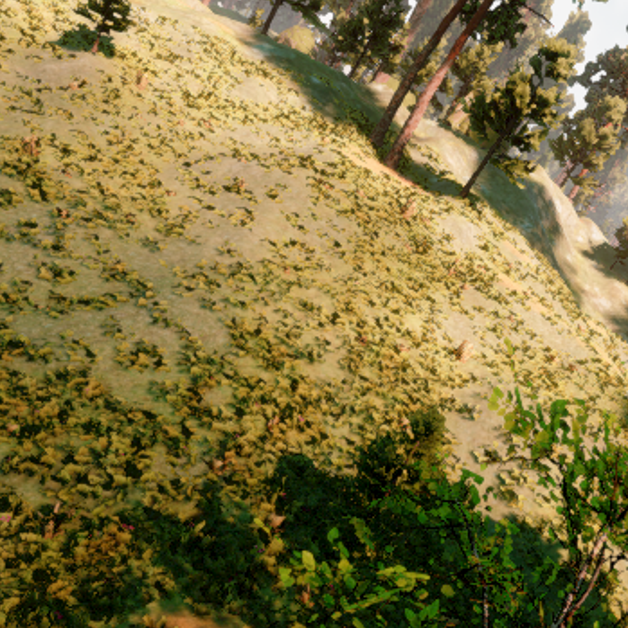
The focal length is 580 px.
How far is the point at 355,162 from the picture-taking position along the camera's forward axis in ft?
91.5

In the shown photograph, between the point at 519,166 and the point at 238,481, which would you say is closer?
the point at 238,481

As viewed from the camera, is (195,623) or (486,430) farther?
(486,430)

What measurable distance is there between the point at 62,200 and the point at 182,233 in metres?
3.55

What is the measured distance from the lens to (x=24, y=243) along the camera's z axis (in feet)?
58.1

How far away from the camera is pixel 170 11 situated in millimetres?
36895

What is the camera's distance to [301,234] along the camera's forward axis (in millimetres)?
21046

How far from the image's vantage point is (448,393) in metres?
17.3

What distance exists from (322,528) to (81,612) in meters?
4.77

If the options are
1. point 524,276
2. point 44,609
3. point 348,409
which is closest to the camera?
point 44,609

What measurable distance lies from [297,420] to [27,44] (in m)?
22.9

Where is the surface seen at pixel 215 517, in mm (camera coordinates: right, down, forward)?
(-1898, 4076, 11582)

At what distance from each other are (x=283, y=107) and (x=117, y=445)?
1000 inches

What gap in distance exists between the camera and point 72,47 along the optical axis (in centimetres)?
2917

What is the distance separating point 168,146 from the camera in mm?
25295

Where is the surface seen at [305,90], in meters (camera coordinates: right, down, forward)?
(-0.17, -12.79, 35.79)

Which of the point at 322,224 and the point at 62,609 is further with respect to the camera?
the point at 322,224

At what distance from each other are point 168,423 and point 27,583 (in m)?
4.42

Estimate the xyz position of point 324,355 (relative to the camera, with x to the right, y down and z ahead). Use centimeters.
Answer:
(40, 123, 1652)

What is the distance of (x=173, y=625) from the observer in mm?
9271

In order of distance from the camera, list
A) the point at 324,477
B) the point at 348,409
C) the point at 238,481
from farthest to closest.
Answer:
the point at 348,409 > the point at 324,477 > the point at 238,481

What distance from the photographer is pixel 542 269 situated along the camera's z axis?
3256cm

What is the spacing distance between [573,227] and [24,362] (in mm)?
46114
